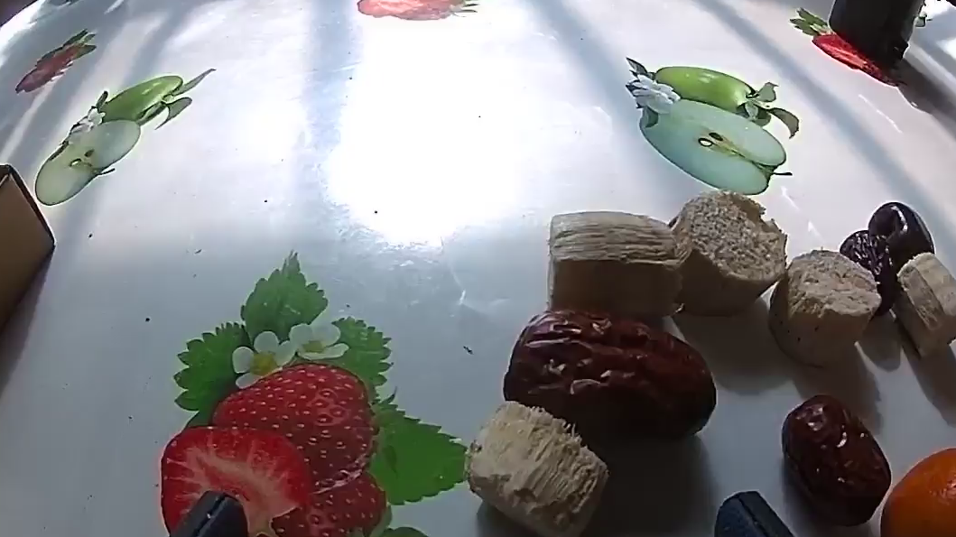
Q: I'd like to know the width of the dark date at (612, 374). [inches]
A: Best guess: 1.0 in.
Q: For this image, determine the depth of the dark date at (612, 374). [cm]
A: Around 10.3 cm.
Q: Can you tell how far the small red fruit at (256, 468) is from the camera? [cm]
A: Roughly 11.7 cm.
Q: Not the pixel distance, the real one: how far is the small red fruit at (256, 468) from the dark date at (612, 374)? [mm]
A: Just about 81 mm.
